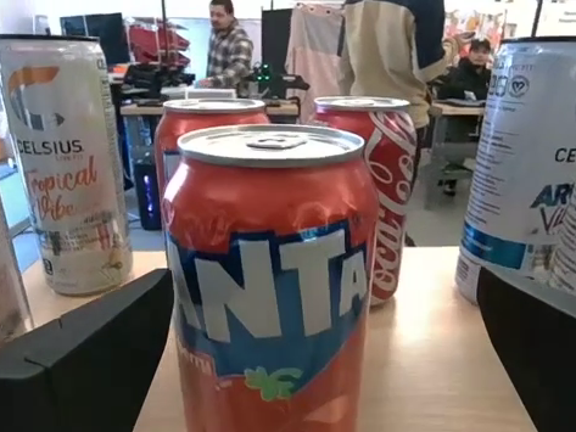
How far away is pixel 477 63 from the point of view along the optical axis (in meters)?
3.185

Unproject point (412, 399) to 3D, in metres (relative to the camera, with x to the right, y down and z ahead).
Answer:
(0.057, 0.085, 0.179)

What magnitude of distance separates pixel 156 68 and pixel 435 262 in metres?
3.149

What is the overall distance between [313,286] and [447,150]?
3463mm

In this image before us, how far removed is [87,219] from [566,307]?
0.243 m

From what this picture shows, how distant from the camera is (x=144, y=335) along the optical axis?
0.089m

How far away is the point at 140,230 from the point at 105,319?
9.798 ft

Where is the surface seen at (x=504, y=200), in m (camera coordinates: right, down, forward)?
(0.121, -0.009, 0.219)

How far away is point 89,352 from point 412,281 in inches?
9.67

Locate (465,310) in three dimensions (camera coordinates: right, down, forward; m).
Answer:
(0.112, 0.060, 0.246)

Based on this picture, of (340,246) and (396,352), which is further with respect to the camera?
(396,352)

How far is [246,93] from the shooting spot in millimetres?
3105

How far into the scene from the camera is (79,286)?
0.254 m

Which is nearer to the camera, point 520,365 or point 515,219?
point 520,365

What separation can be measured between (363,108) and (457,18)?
5061mm

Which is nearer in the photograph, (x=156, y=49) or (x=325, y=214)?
(x=325, y=214)

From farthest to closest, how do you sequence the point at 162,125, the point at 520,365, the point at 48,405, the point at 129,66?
the point at 129,66 → the point at 162,125 → the point at 520,365 → the point at 48,405

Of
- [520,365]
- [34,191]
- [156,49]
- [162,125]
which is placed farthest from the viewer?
[156,49]

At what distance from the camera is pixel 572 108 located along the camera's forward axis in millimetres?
194

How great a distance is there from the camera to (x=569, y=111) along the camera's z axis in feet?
0.638

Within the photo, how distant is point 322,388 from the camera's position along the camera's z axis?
0.365 feet

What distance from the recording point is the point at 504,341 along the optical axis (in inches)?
3.68

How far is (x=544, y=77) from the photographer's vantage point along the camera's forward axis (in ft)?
0.638
